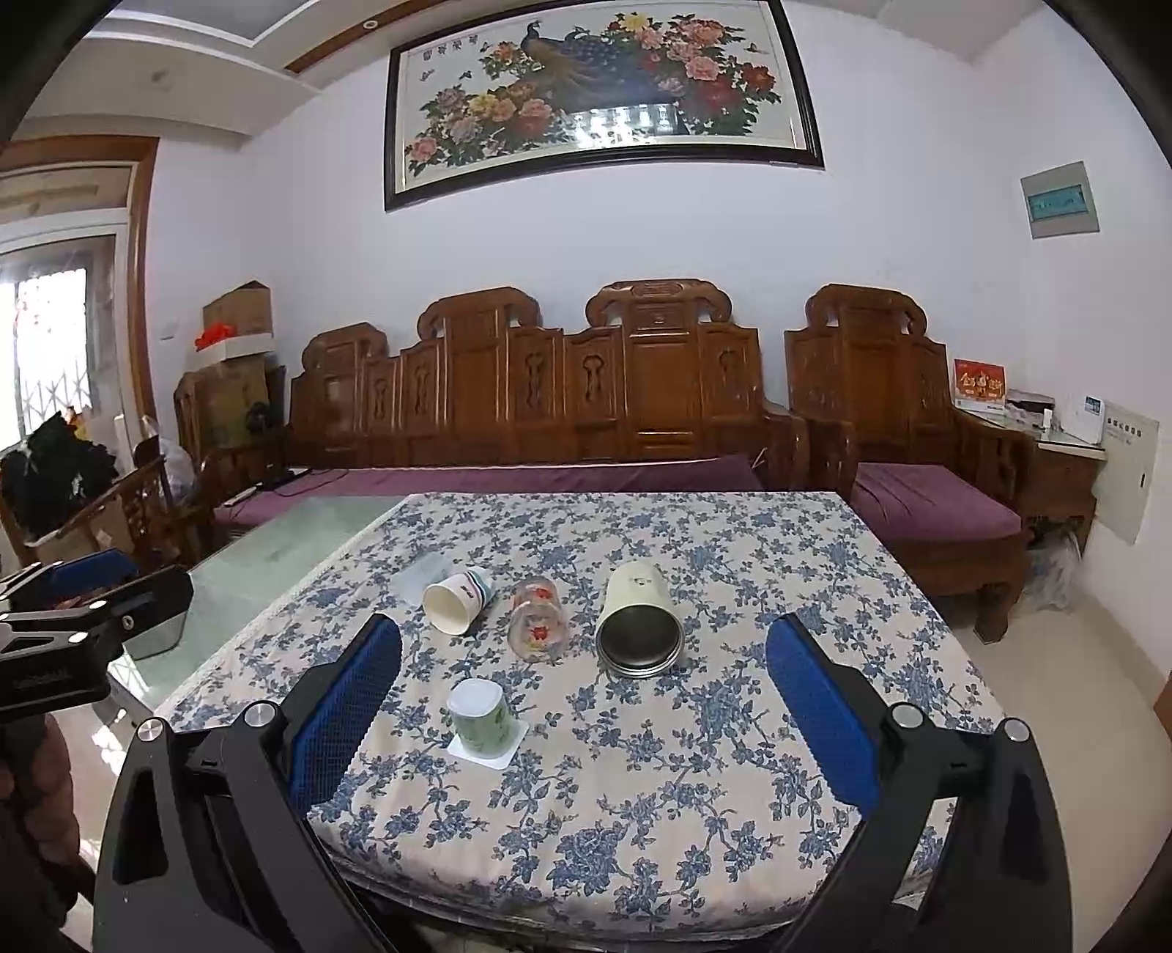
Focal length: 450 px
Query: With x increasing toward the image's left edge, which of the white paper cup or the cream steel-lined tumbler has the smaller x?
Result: the cream steel-lined tumbler
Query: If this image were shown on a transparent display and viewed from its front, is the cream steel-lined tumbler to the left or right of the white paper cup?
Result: right
